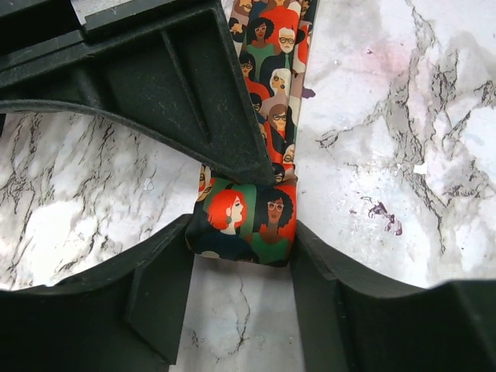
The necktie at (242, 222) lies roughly 2.7 cm from the fingertips.
